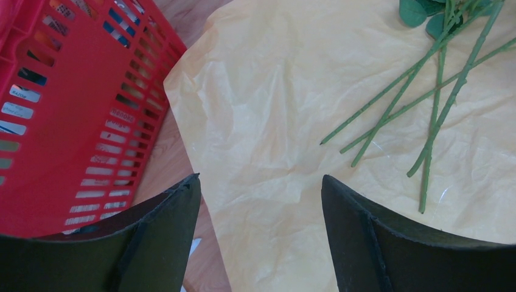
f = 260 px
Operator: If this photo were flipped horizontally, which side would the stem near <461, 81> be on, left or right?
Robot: left
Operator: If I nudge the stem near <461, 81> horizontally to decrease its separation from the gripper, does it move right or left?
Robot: left
